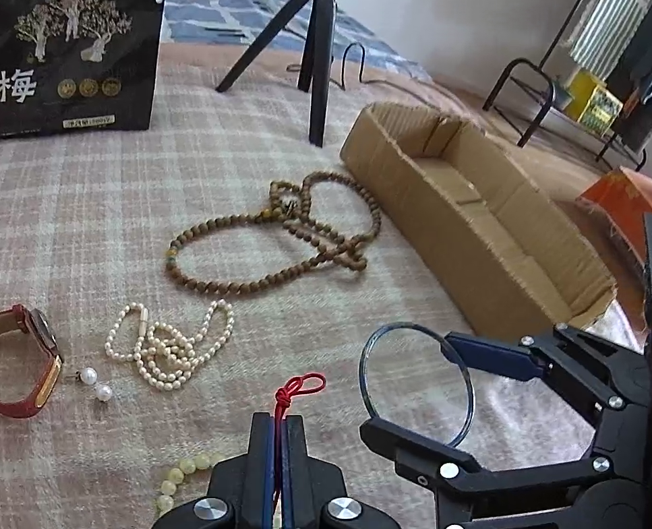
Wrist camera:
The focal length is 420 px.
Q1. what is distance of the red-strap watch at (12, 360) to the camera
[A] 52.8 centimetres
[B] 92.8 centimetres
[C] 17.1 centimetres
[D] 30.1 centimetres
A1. [C] 17.1 centimetres

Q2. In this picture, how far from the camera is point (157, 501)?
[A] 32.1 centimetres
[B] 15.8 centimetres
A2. [B] 15.8 centimetres

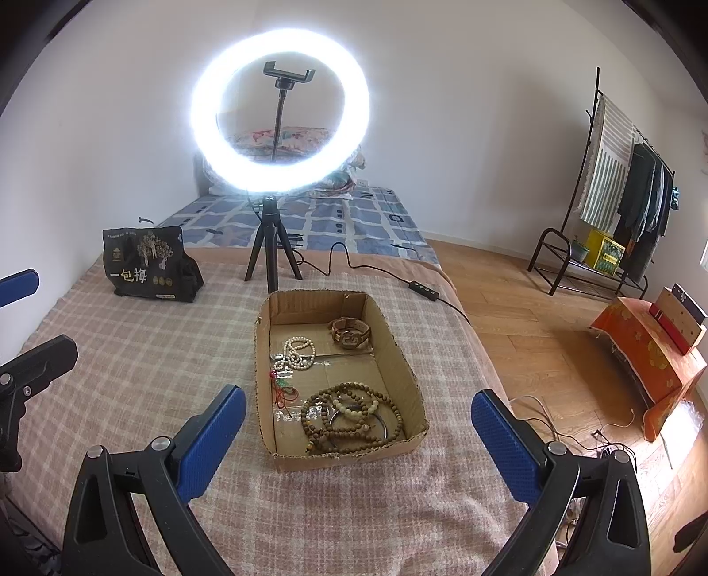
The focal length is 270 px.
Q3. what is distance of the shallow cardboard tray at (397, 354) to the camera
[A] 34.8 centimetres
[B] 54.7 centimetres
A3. [A] 34.8 centimetres

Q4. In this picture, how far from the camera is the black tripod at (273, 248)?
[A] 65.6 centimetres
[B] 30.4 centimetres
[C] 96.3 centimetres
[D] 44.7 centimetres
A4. [D] 44.7 centimetres

